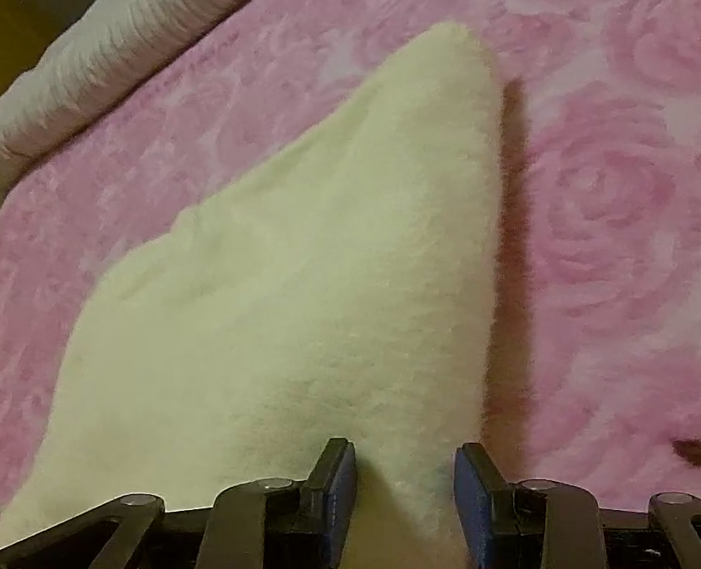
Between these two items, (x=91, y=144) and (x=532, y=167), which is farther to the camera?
(x=91, y=144)

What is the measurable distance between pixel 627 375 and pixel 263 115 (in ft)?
1.36

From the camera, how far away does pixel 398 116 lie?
242mm

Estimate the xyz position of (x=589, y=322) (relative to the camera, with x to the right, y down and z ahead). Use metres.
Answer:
(0.081, 0.013, 0.197)

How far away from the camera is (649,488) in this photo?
152 mm

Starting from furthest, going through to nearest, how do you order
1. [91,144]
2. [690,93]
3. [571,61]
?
[91,144] → [571,61] → [690,93]

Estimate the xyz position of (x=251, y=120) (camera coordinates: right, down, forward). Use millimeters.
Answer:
(-89, -146, 527)

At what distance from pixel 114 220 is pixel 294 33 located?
0.27 metres

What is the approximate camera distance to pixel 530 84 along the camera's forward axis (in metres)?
0.29

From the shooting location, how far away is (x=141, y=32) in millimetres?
781

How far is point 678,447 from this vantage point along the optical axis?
15.3 centimetres

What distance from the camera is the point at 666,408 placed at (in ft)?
0.53

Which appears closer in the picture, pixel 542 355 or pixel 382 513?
pixel 382 513

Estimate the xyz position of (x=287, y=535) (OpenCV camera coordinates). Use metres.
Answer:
(-0.010, 0.037, 0.085)

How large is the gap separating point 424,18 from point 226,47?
0.35 meters

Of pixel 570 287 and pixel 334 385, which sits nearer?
pixel 334 385

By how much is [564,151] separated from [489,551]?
20.5 cm

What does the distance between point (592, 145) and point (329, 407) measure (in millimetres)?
166

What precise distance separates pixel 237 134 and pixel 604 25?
340 mm

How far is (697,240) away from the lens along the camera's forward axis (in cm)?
18.5

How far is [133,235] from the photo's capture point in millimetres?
568

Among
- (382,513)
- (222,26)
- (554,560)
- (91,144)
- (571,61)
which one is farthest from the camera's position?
(91,144)

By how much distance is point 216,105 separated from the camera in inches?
23.75
